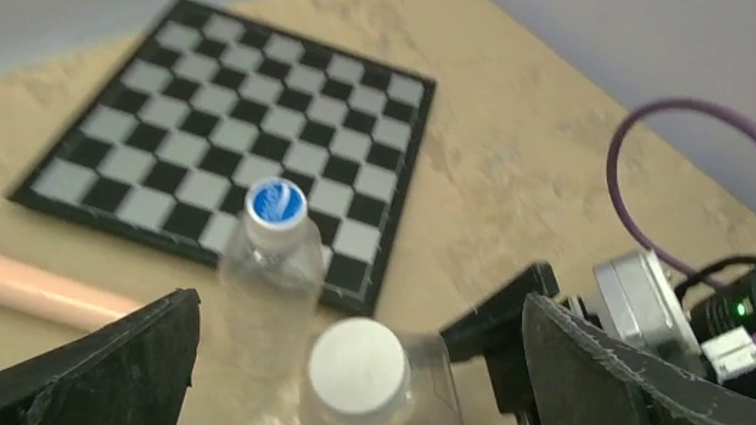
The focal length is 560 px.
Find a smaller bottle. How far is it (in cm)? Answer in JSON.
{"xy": [267, 295], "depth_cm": 31.1}
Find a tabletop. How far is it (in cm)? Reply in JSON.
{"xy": [525, 150], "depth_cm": 65.3}
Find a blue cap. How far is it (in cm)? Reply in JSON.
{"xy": [276, 203], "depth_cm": 27.6}
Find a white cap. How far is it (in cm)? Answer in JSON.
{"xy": [357, 363], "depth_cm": 22.1}
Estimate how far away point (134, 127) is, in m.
0.518
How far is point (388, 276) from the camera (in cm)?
51.1
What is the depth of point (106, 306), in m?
0.407
